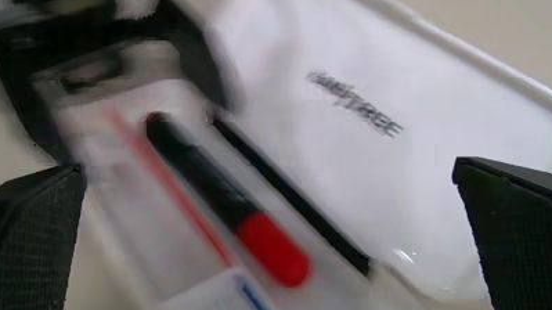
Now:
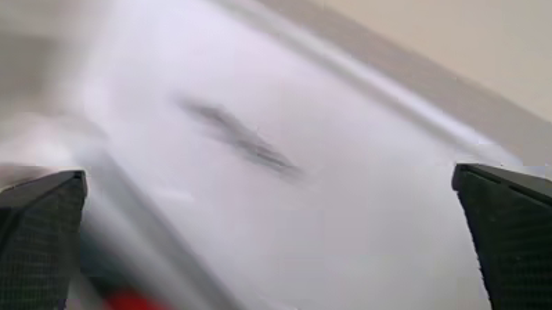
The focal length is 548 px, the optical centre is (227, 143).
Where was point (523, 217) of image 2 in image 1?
on the gripper
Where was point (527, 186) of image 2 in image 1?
on the gripper
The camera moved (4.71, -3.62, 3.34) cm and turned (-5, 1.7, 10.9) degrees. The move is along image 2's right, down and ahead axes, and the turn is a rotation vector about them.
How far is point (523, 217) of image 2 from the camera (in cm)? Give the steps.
Match in image 1: it moves with the camera, so can't triangulate
Depth by eye ~ 8.0 cm
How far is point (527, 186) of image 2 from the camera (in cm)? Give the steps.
Match in image 1: it moves with the camera, so can't triangulate
Depth by eye ~ 8.1 cm
